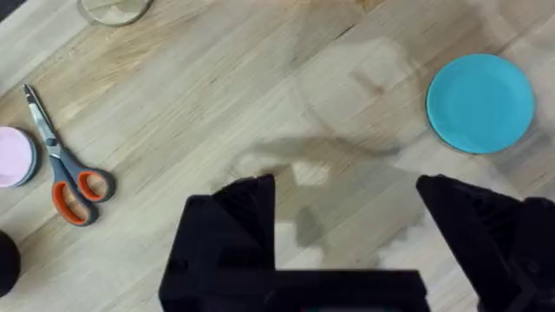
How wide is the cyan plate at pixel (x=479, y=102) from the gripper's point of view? about 0.12m
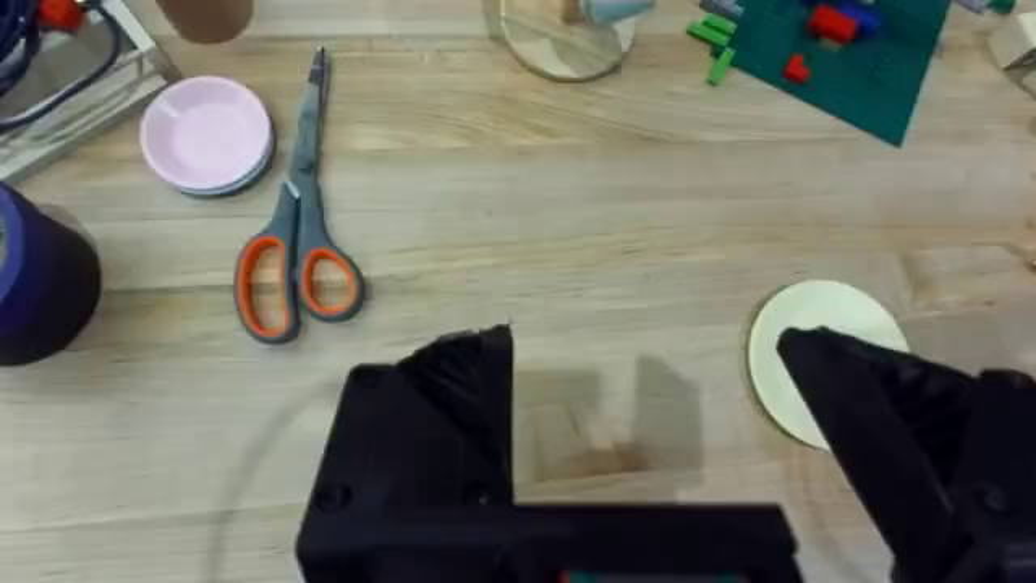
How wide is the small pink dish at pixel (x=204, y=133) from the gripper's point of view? about 0.08m
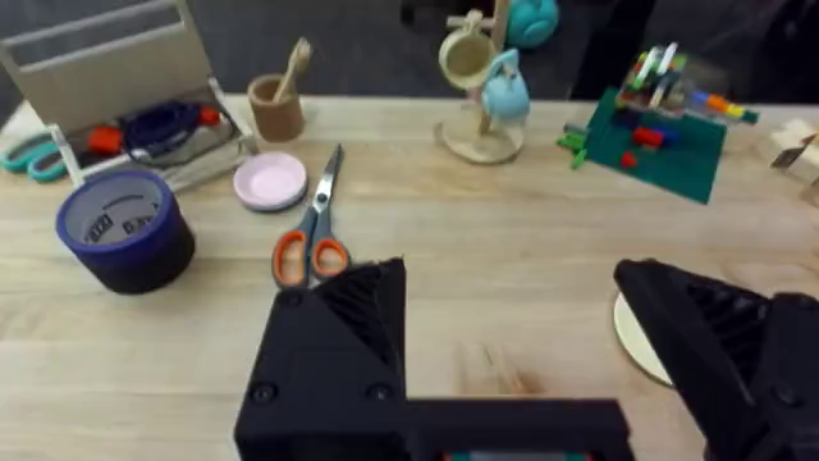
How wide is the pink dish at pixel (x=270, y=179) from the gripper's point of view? about 0.08m
